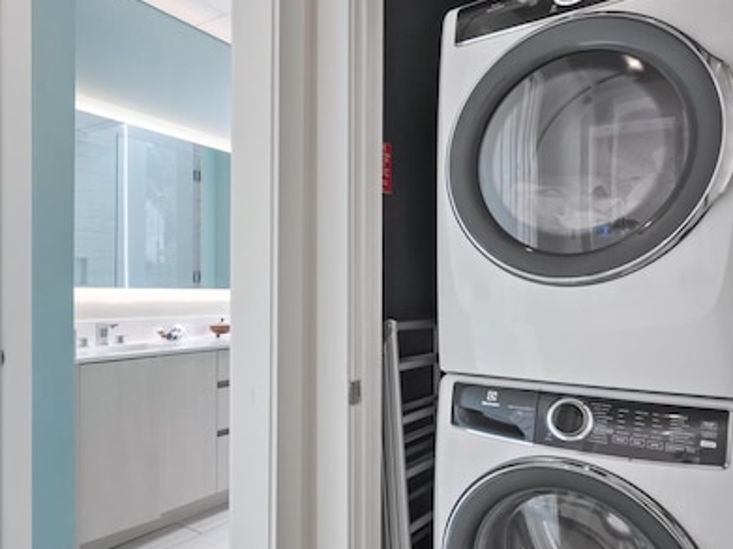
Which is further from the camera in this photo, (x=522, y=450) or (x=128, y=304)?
(x=128, y=304)

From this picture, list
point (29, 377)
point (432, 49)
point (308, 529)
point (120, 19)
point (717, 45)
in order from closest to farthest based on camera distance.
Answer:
point (717, 45) → point (308, 529) → point (432, 49) → point (29, 377) → point (120, 19)

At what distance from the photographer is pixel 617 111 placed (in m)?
1.16

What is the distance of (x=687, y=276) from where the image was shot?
1.06 m

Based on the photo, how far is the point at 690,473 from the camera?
1026mm

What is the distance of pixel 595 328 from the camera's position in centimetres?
114

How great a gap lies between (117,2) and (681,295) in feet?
9.60

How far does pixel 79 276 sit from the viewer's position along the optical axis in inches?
112

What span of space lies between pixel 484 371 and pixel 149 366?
1.66m

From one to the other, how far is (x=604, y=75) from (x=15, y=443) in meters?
1.95

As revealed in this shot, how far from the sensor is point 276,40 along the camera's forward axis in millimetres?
1187

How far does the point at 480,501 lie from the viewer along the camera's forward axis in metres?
1.18

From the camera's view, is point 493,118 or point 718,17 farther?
point 493,118

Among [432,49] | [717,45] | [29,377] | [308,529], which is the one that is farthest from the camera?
[29,377]

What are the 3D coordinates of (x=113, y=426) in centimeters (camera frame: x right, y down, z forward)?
(-96, 58, 235)

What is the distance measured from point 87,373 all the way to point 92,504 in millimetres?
478

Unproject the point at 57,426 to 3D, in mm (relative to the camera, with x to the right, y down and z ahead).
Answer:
(-1061, 520, 2116)

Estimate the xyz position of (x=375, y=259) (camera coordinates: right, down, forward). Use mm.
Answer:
(17, -29, 1259)

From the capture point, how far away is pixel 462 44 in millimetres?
1316

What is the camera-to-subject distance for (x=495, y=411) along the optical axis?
1.23 m

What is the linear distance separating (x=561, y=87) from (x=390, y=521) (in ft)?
3.08

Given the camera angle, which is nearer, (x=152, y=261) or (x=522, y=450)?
(x=522, y=450)

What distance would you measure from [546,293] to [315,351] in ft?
1.48
